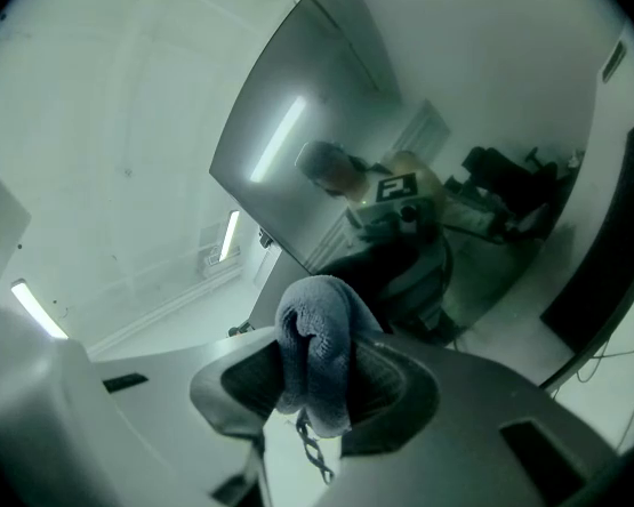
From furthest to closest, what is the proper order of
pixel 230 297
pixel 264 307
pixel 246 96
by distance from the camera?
1. pixel 230 297
2. pixel 264 307
3. pixel 246 96

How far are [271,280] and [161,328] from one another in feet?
11.655

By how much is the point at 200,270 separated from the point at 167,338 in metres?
1.775

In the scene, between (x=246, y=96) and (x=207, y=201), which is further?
(x=207, y=201)

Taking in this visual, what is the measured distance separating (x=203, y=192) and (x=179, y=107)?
149.6 cm

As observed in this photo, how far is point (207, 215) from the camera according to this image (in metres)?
3.079

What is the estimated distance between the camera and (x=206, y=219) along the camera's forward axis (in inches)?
123.07

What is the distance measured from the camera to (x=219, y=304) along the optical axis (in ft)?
11.438

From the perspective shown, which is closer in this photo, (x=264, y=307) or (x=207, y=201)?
(x=264, y=307)

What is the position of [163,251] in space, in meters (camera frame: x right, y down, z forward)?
(-2.815, 0.005, 2.547)

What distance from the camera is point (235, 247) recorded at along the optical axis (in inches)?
157.63

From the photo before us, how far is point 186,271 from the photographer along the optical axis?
338.1cm

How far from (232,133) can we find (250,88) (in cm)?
4.5

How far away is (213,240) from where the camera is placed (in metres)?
3.734

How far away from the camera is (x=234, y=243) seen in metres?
3.994

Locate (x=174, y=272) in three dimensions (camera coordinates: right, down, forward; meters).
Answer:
(-3.040, 0.441, 3.048)

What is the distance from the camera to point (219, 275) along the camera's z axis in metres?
3.660

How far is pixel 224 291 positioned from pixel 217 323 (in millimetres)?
809

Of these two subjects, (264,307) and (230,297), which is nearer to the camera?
(264,307)

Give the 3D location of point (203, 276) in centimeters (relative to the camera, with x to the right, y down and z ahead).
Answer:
(-263.7, 57.5, 359.4)

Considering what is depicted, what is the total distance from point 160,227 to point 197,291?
4.897ft

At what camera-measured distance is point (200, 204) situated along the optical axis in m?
2.738

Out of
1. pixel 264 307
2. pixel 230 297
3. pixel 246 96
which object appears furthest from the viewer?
pixel 230 297
